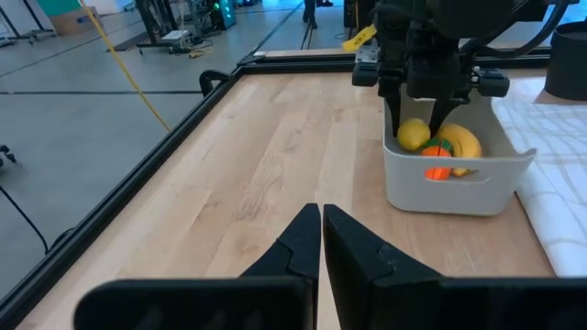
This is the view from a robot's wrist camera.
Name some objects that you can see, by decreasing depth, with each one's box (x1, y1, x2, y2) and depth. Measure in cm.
- cardboard box: [49, 6, 103, 35]; 579.3 cm
- black cylindrical container: [545, 21, 587, 101]; 47.9 cm
- white cloth: [492, 97, 587, 277]; 31.5 cm
- gray plastic bin: [383, 92, 537, 215]; 29.3 cm

